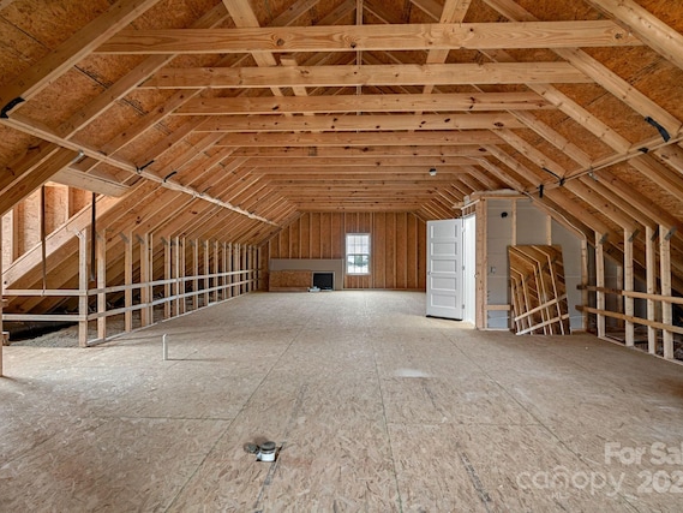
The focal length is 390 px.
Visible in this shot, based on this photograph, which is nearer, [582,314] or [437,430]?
[437,430]

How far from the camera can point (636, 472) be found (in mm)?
2276

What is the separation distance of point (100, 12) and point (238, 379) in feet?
10.8

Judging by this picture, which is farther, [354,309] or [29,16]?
[354,309]

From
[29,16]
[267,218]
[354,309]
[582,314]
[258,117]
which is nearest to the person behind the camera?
[29,16]

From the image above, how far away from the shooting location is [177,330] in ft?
21.6

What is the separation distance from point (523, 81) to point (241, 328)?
5.48m

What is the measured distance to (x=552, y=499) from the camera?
2.02 meters

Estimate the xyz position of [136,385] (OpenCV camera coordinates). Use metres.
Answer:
(-1.99, 1.25, 3.83)

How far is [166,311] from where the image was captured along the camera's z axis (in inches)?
308

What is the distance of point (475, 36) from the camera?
2.98 metres

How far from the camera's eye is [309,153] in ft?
20.8

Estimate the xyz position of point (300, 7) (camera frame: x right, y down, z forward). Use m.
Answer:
(-0.38, -2.31, 3.65)

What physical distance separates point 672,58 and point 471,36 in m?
1.34

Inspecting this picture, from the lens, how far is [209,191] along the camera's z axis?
718cm

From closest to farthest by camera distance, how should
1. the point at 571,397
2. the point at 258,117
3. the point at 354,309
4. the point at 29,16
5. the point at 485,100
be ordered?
the point at 29,16 < the point at 571,397 < the point at 485,100 < the point at 258,117 < the point at 354,309

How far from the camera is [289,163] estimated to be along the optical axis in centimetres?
716

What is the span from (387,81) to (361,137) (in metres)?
1.96

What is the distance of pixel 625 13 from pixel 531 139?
2.62 metres

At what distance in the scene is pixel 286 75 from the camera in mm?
3707

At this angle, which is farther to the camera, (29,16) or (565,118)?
(565,118)

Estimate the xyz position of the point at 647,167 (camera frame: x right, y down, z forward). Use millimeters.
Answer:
(3103, -901, 3958)

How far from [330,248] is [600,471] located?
42.8ft
